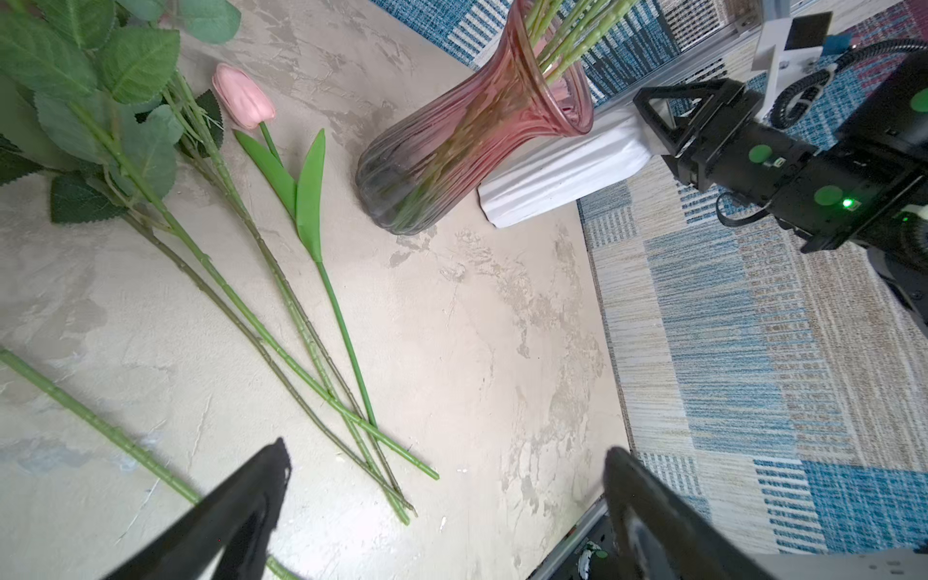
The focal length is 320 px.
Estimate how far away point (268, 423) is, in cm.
24.7
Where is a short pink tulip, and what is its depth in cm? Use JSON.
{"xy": [246, 101], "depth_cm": 26.1}
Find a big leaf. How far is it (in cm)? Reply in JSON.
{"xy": [137, 59], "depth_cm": 18.9}
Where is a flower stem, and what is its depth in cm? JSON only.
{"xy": [123, 442], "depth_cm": 19.4}
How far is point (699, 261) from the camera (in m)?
0.624
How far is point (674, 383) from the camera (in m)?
0.653
